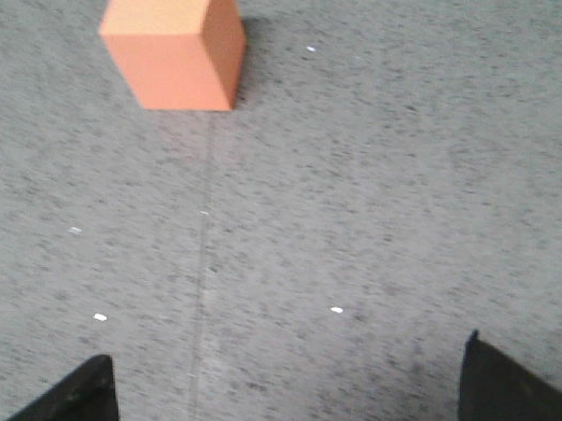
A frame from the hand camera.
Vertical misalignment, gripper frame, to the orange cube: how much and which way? Up 2.7 inches.
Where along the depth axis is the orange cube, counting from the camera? 11.4 inches.
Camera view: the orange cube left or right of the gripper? Left.
